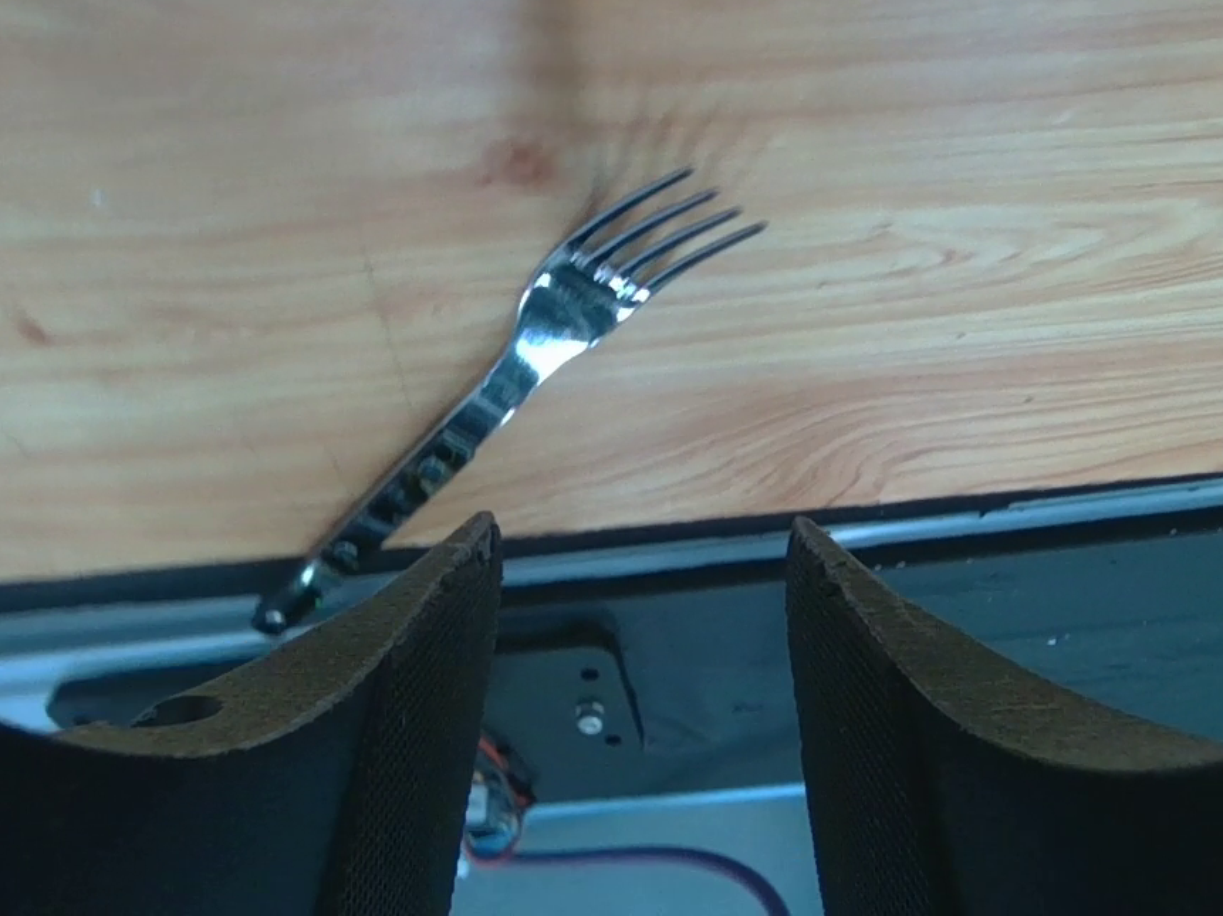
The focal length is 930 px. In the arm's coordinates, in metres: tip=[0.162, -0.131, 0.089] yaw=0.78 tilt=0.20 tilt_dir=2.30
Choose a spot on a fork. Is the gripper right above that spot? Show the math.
Fork: at (605, 271)
Going straight down, the gripper lands at: (642, 267)
Gap right in the image ~ -0.008 m
Gap up in the image ~ 0.000 m
Image right, in the arm's axes = (cos(yaw), sin(yaw)) = (cos(0.78), sin(0.78)) = (0.711, 0.703)
Image up, in the arm's axes = (-sin(yaw), cos(yaw)) = (-0.703, 0.711)
Move = gap right * image right + gap up * image up = -0.008 * (0.711, 0.703) + 0.000 * (-0.703, 0.711) = (-0.006, -0.006) m
Goal = tip + move = (0.162, -0.131) + (-0.006, -0.006) = (0.156, -0.137) m
Distance to move = sqrt((-0.006)**2 + (-0.006)**2) = 0.008 m
Lined up (within 0.02 m)? 0.008 < 0.02, so yes
